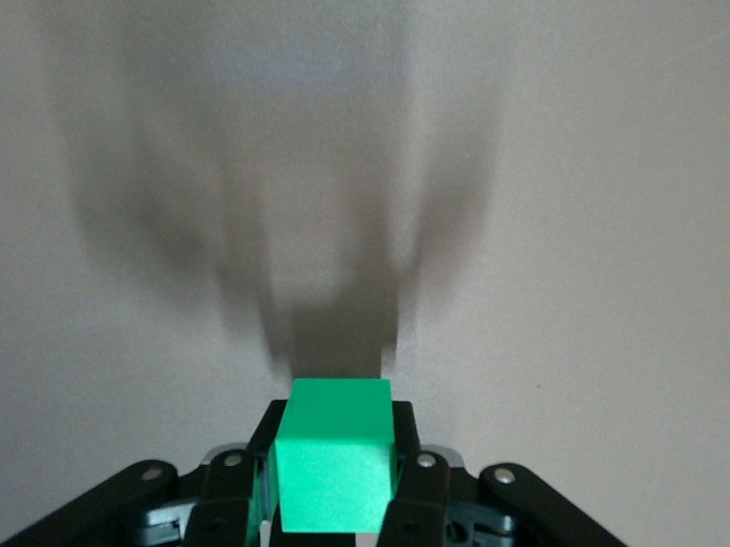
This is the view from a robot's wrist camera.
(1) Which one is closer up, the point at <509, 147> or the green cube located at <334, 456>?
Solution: the green cube located at <334, 456>
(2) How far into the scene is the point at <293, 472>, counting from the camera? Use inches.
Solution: 5 inches
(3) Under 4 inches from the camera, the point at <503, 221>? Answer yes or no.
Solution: no
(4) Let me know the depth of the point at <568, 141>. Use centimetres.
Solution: 15 centimetres
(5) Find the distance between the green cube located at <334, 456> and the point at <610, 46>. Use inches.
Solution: 6 inches
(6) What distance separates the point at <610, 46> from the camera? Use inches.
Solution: 6 inches
